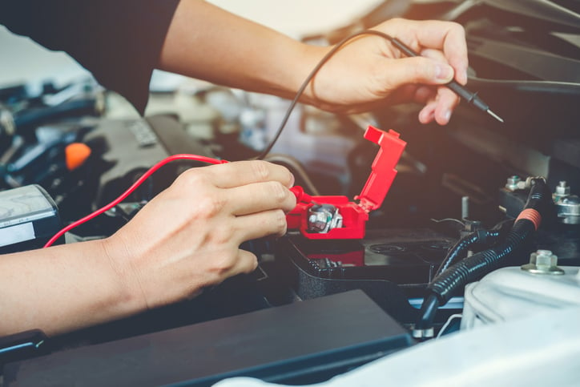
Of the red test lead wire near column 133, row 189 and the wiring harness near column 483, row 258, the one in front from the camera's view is the wiring harness.
